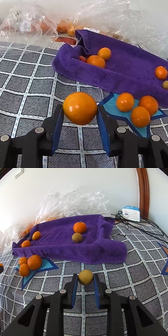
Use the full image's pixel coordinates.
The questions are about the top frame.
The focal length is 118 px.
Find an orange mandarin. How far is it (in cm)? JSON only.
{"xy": [80, 107], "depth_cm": 10.3}
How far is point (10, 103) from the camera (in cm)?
14.7
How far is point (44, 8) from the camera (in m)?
0.41
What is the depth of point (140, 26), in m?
0.40
